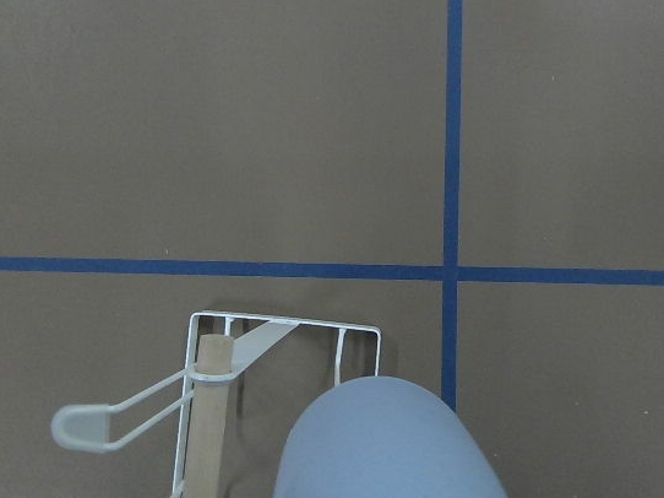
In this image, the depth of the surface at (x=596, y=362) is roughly 376 millimetres.
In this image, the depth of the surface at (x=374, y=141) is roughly 395 millimetres.
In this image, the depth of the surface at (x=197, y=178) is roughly 410 millimetres.
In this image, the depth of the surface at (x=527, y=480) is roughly 381 millimetres.
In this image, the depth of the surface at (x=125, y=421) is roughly 416 millimetres.
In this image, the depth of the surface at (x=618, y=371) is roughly 374 millimetres.
